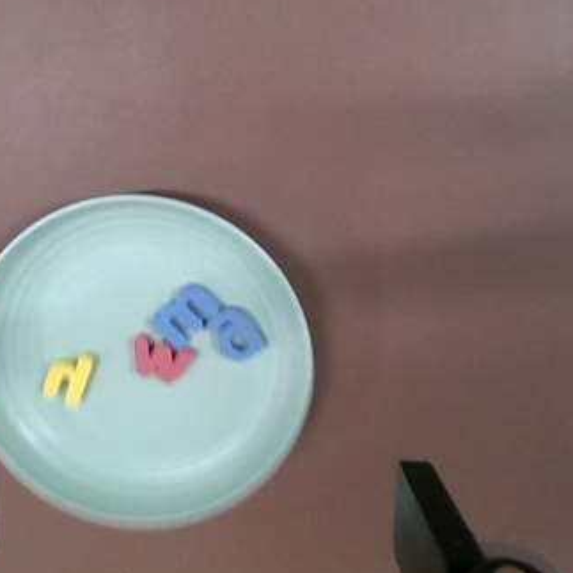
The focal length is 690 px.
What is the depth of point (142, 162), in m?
0.400
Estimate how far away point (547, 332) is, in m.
0.418
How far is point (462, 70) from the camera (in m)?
0.390
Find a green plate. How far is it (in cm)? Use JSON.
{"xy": [151, 453], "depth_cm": 42.6}
